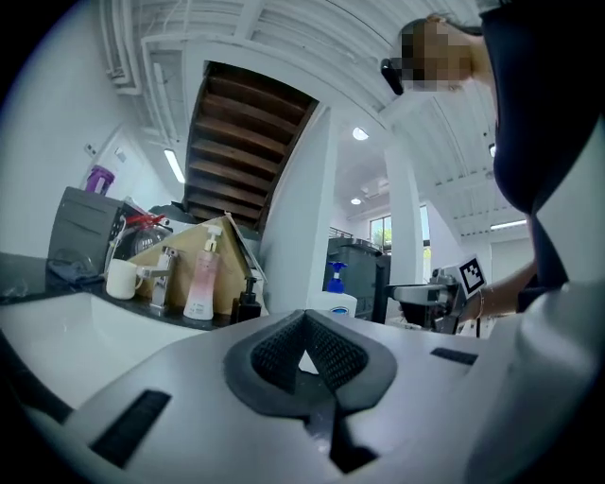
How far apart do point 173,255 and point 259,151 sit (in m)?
1.731

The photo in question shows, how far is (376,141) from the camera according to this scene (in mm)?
1399

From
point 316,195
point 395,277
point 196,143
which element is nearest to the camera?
point 316,195

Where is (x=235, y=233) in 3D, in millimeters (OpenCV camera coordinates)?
(-207, -29, 419)

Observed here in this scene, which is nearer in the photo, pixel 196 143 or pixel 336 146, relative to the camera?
pixel 336 146

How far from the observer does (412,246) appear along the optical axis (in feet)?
3.424

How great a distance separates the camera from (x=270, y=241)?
189.8 cm

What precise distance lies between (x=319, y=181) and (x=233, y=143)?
1.334 meters

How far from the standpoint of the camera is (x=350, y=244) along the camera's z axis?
1018mm

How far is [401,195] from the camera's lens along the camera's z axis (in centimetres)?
122.4

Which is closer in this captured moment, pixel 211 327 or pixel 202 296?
pixel 211 327

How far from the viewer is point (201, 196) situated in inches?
72.42

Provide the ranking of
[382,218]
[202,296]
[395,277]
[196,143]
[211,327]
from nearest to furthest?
[211,327], [202,296], [395,277], [196,143], [382,218]

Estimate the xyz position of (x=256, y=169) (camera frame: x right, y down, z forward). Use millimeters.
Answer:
(-607, -958, 1719)

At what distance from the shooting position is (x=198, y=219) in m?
1.967

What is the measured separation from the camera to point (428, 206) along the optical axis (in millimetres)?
4958

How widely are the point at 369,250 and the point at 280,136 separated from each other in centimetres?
161.5

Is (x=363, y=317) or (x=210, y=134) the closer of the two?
(x=363, y=317)

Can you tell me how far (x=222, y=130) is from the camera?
1250mm

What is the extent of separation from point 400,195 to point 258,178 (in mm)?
1752

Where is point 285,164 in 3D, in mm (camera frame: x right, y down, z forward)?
(-227, -1007, 1695)

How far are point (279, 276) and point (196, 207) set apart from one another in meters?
1.837

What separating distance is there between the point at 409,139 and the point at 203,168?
2766mm
